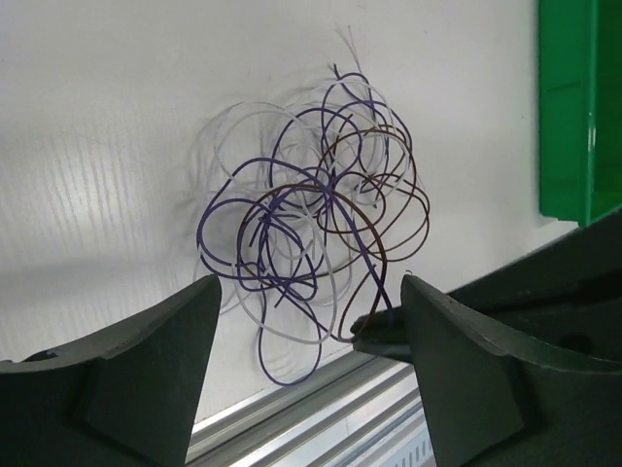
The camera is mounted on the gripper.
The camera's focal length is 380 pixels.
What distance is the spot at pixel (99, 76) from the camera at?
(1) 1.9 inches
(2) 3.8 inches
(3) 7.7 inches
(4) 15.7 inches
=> (3) 7.7 inches
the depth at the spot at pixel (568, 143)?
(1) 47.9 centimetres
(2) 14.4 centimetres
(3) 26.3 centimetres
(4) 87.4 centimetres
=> (1) 47.9 centimetres
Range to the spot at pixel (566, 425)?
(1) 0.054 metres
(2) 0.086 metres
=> (1) 0.054 metres
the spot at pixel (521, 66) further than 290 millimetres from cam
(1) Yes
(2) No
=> (1) Yes
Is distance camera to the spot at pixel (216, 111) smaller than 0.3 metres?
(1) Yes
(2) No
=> (1) Yes
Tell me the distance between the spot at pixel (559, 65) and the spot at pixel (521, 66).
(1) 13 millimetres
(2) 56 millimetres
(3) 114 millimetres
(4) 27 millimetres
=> (2) 56 millimetres
